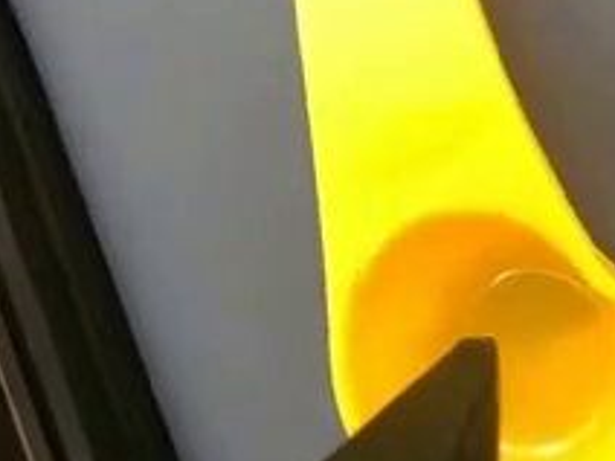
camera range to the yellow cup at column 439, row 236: 14.5 cm
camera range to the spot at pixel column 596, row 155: 15.0 cm
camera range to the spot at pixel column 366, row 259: 14.9 cm
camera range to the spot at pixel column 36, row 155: 23.8 cm
